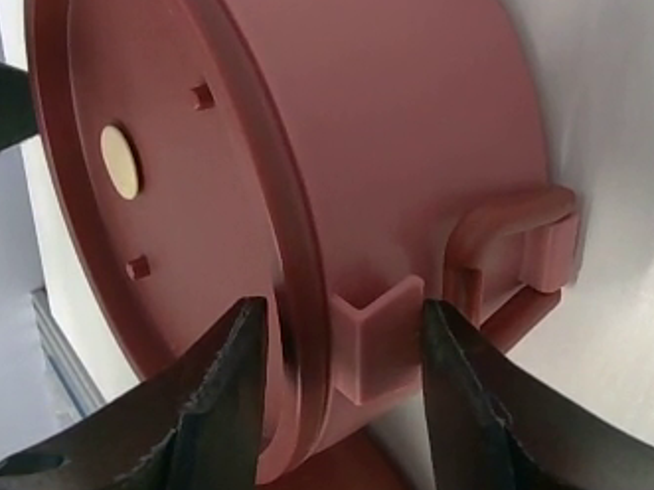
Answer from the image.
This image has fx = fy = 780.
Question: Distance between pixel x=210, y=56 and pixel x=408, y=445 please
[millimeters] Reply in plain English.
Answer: Roughly 170 mm in a straight line.

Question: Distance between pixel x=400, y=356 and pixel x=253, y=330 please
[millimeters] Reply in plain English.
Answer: Roughly 33 mm in a straight line.

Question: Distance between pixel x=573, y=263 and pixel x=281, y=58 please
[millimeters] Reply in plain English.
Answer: Roughly 84 mm in a straight line.

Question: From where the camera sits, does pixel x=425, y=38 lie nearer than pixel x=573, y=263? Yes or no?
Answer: yes

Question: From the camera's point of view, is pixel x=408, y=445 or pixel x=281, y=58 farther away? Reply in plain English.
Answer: Pixel x=408, y=445 is farther.

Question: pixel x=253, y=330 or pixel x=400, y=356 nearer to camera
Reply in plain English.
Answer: The closer one is pixel x=253, y=330.

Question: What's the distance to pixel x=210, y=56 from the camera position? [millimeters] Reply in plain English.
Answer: It's 133 mm away.

